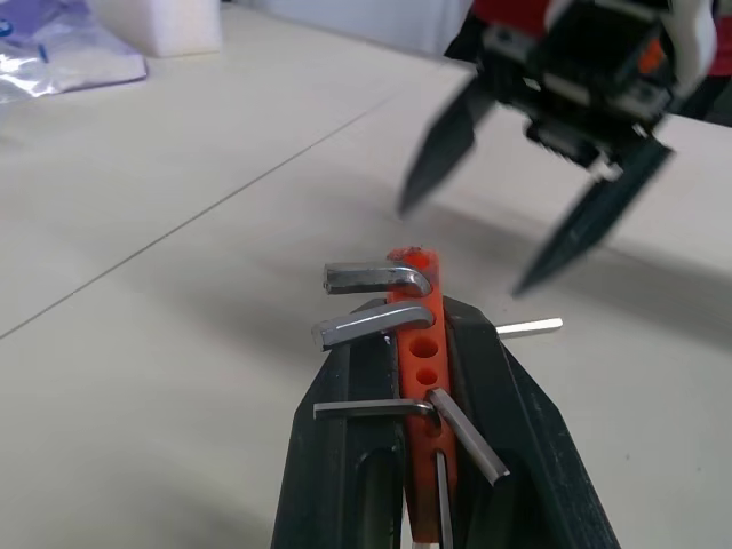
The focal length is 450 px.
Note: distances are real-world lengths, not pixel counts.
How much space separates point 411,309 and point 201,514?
0.103 metres

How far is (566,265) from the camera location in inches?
6.15

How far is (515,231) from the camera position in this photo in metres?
0.272

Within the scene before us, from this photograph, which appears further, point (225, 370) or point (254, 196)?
point (254, 196)

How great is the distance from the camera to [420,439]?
65 mm

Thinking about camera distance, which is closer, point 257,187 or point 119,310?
point 119,310

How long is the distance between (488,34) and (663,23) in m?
0.059

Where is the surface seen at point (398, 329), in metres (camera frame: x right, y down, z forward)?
(0.005, 0.009, 0.075)

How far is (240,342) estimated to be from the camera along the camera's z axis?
0.607ft

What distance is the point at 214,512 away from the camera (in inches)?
5.25

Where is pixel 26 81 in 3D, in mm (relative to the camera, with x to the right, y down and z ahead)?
(-258, -149, 341)

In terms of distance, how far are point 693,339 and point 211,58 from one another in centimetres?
49.2

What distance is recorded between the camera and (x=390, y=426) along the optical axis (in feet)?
0.201

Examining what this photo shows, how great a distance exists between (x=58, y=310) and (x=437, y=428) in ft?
0.607

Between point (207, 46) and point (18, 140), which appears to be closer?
point (18, 140)

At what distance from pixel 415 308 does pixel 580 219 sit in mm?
108

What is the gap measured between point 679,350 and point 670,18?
0.147m

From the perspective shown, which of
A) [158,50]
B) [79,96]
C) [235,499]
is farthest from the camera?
[158,50]

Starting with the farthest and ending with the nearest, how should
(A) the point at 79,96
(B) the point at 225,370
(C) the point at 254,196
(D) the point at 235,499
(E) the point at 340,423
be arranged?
(A) the point at 79,96
(C) the point at 254,196
(B) the point at 225,370
(D) the point at 235,499
(E) the point at 340,423

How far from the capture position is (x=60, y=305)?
18.9cm

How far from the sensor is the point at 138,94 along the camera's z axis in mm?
376

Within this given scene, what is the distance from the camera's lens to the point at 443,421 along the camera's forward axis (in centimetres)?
6.5

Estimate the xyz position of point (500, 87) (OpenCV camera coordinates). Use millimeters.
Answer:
(55, -78, 186)
